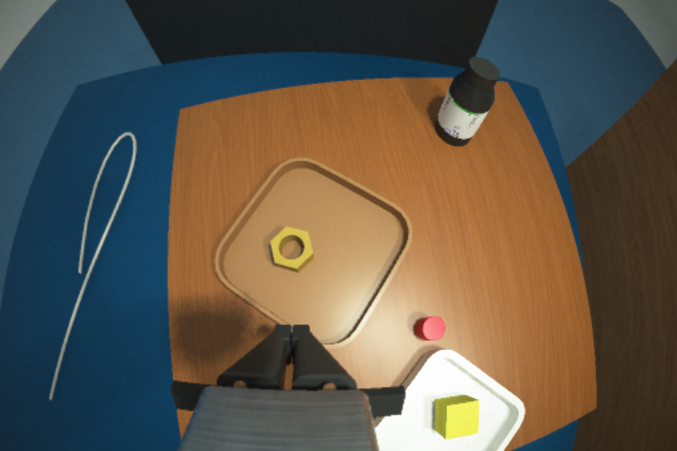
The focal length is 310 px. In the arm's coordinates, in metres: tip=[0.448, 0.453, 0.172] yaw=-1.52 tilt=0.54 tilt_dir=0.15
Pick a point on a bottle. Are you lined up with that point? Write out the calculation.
Bottle: at (467, 101)
Where the gripper would land: (303, 335)
Offset right in the picture ≈ 0.148 m
Offset up in the picture ≈ 0.189 m
Picture right, in the arm's axes = (cos(yaw), sin(yaw)) = (cos(-1.52), sin(-1.52)) = (0.051, -0.999)
Picture up, in the arm's axes = (-sin(yaw), cos(yaw)) = (0.999, 0.051)
Move = offset right * picture right + offset up * picture up = 0.148 * (0.051, -0.999) + 0.189 * (0.999, 0.051) = (0.196, -0.138) m
Goal = tip + move = (0.448, 0.453) + (0.196, -0.138) = (0.644, 0.315) m
Length of the move = sqrt(0.196^2 + (-0.138)^2) = 0.240 m
Lined up (within 0.02 m)? 0.240 >= 0.02, so no
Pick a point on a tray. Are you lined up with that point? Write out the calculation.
Tray: at (341, 245)
Where the gripper would land: (303, 335)
Offset right in the picture ≈ 0.031 m
Offset up in the picture ≈ 0.077 m
Picture right, in the arm's axes = (cos(yaw), sin(yaw)) = (cos(-1.52), sin(-1.52)) = (0.051, -0.999)
Picture up, in the arm's axes = (-sin(yaw), cos(yaw)) = (0.999, 0.051)
Move = offset right * picture right + offset up * picture up = 0.031 * (0.051, -0.999) + 0.077 * (0.999, 0.051) = (0.079, -0.027) m
Goal = tip + move = (0.448, 0.453) + (0.079, -0.027) = (0.527, 0.426) m
Length of the move = sqrt(0.079^2 + (-0.027)^2) = 0.083 m
Lined up (within 0.02 m)? 0.083 >= 0.02, so no
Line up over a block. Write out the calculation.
Block: at (456, 417)
Where the gripper would land: (303, 335)
Offset right in the picture ≈ 0.119 m
Offset up in the picture ≈ -0.069 m
Picture right, in the arm's axes = (cos(yaw), sin(yaw)) = (cos(-1.52), sin(-1.52)) = (0.051, -0.999)
Picture up, in the arm's axes = (-sin(yaw), cos(yaw)) = (0.999, 0.051)
Move = offset right * picture right + offset up * picture up = 0.119 * (0.051, -0.999) + (-0.069) * (0.999, 0.051) = (-0.063, -0.122) m
Goal = tip + move = (0.448, 0.453) + (-0.063, -0.122) = (0.385, 0.331) m
Length of the move = sqrt((-0.063)^2 + (-0.122)^2) = 0.137 m
Lined up before the move (within 0.02 m)? 0.137 >= 0.02, so no
